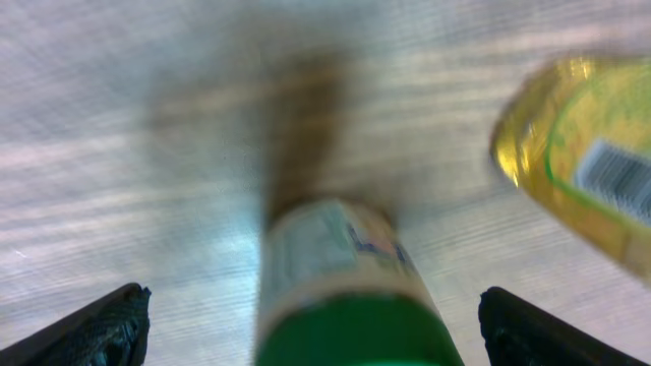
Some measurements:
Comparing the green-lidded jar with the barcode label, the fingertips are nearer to the green-lidded jar.
